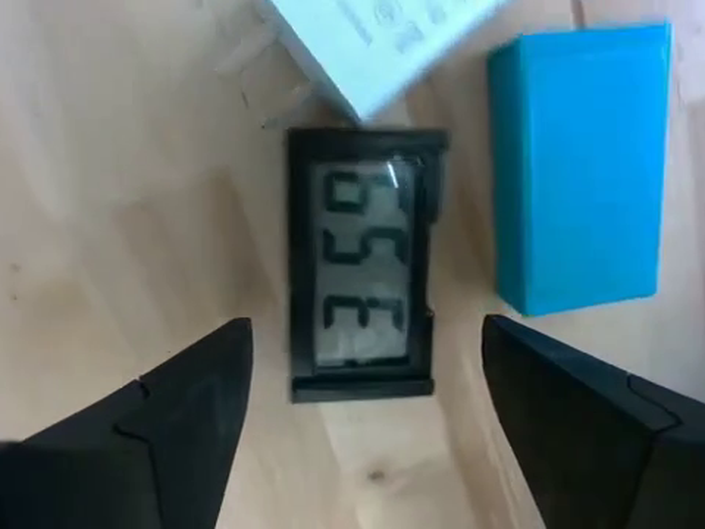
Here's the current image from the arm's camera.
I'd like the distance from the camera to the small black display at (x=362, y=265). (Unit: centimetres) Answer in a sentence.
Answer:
The distance between the camera and the small black display at (x=362, y=265) comes out to 11.1 cm.
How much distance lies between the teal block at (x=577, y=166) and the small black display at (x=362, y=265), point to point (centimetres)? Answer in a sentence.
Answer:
Going straight from the teal block at (x=577, y=166) to the small black display at (x=362, y=265) covers 5.3 cm.
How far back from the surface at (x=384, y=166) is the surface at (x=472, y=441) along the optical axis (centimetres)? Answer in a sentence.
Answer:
Measured from the camera, the surface at (x=472, y=441) sits behind the surface at (x=384, y=166) by 3.8 cm.
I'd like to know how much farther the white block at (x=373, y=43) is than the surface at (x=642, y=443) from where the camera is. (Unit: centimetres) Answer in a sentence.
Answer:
The difference in camera distance, the white block at (x=373, y=43) minus the surface at (x=642, y=443), is 2.5 cm.
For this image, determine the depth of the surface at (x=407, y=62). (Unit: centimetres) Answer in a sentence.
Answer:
The photo places the surface at (x=407, y=62) at a depth of 9.1 cm.
